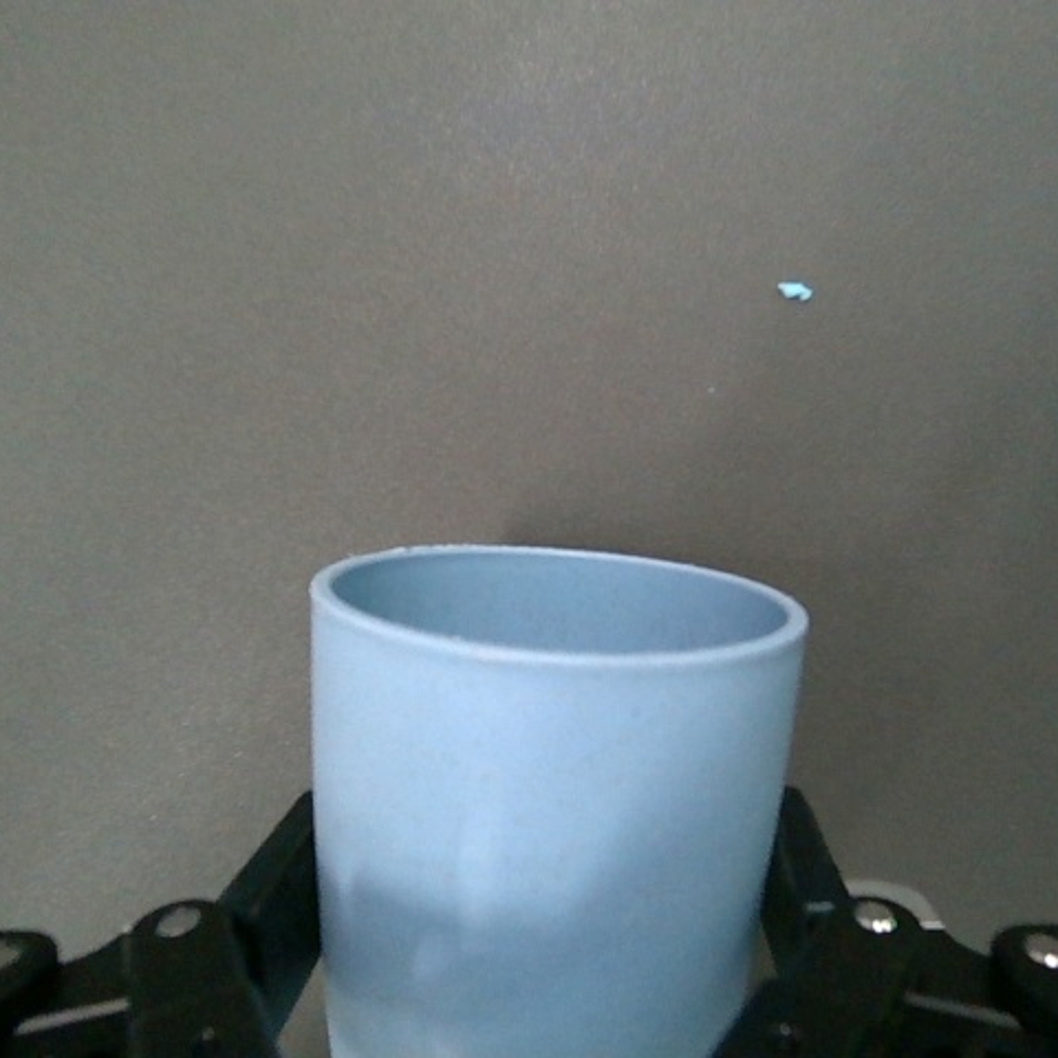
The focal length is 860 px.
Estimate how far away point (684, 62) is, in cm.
19.4
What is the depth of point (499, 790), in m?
0.10
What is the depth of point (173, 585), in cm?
18.9
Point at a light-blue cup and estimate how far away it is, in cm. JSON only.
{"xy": [552, 728], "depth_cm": 9.8}
